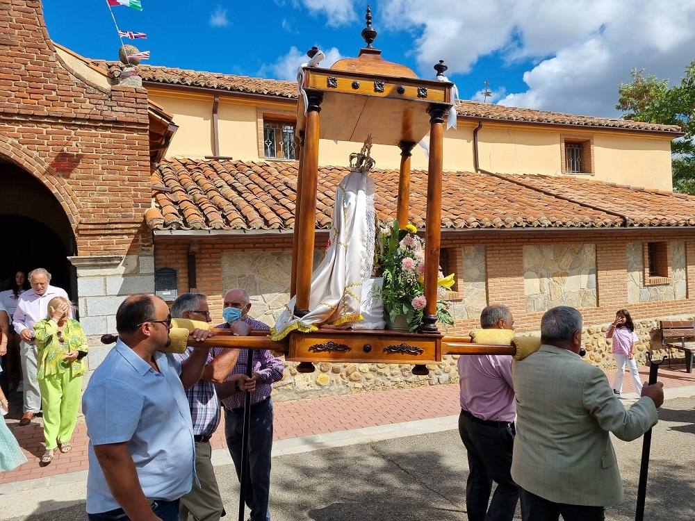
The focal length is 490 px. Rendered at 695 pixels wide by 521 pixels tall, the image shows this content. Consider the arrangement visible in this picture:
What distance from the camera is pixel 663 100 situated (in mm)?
20188

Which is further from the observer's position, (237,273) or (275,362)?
(237,273)

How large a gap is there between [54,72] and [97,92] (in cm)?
58

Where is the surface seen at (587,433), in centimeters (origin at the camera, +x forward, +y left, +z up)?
(258, -128, -92)

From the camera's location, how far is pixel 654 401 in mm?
2697

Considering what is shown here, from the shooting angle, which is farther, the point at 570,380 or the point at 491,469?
the point at 491,469

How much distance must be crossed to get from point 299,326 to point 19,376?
28.1ft

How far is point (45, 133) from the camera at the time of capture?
680 centimetres

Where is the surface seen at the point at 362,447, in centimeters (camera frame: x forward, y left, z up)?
(612, -19, -235)

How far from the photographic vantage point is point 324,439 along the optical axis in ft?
20.9

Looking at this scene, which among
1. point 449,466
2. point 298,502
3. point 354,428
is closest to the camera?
point 298,502

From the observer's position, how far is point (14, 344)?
29.3 ft

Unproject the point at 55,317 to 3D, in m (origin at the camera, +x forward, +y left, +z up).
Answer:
(6.04, 3.63, -0.71)

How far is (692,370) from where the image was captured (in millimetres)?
10773

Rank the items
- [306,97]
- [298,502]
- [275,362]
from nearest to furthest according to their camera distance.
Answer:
1. [306,97]
2. [275,362]
3. [298,502]

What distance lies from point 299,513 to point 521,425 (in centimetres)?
247

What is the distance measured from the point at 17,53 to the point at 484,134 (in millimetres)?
11015

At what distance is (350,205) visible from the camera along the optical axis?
3383 millimetres

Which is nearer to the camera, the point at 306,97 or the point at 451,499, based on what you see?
the point at 306,97

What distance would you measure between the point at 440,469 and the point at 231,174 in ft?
23.4

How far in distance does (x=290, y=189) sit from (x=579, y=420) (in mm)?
7412

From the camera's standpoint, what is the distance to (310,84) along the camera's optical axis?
3.04 metres

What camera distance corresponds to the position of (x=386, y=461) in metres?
5.61
